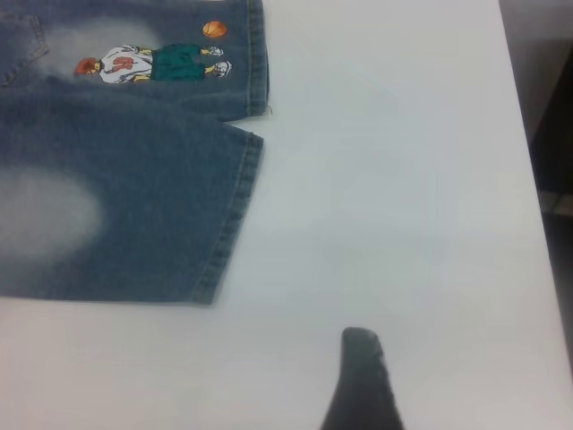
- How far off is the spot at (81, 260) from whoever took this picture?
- approximately 46.2 cm
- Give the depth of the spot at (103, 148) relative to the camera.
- approximately 51.9 cm
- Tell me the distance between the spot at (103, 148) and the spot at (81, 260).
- approximately 11.7 cm
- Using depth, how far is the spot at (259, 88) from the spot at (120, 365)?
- approximately 30.2 cm
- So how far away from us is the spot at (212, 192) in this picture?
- approximately 49.1 cm
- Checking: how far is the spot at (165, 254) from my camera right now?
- approximately 46.1 cm
